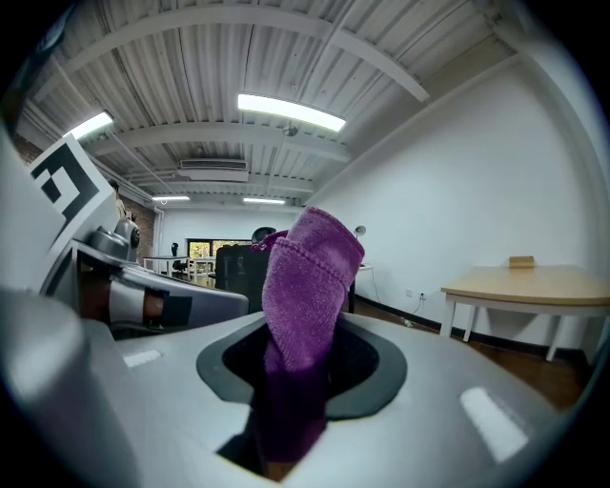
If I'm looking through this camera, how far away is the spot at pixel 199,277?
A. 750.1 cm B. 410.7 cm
B. 410.7 cm

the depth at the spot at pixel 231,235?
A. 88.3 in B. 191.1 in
B. 191.1 in

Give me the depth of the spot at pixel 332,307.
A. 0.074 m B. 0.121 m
A. 0.074 m

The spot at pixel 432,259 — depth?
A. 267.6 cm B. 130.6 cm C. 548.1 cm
B. 130.6 cm

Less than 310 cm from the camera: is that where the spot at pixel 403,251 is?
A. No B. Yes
B. Yes

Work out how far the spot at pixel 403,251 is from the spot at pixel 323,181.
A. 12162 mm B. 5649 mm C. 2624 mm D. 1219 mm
C. 2624 mm

